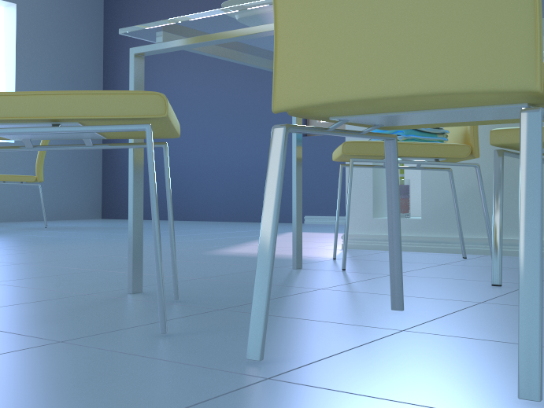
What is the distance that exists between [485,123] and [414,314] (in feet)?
1.23

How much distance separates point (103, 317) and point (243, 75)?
4976 millimetres

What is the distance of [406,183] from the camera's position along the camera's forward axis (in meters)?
2.76

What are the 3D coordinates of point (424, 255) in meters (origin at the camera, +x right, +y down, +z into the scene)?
(0.56, 0.19, 2.52)

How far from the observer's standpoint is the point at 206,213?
636 centimetres

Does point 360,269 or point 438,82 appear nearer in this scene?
point 438,82

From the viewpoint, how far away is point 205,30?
4.97ft

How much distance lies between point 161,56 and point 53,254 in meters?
4.28

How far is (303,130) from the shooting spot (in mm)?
977

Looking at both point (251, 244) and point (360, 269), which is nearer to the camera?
point (360, 269)

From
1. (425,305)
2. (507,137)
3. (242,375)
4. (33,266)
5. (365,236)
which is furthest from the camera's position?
(365,236)

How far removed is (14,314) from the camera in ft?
4.38

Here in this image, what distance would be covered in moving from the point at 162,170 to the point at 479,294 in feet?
17.7

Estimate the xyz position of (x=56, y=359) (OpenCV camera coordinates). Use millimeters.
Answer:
(-284, 206, 958)

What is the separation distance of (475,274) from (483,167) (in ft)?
2.47

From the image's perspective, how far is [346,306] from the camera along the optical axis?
53.8 inches

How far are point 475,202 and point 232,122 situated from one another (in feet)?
12.6

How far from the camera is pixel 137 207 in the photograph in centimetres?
159

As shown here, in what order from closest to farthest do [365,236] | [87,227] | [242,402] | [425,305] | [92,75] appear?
[242,402] < [425,305] < [365,236] < [87,227] < [92,75]

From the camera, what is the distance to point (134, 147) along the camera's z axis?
1.44 metres

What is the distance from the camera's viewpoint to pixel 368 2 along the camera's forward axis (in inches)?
33.2

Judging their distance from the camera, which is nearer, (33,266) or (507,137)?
(507,137)

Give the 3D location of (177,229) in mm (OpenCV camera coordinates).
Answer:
(-624, 170, 4702)
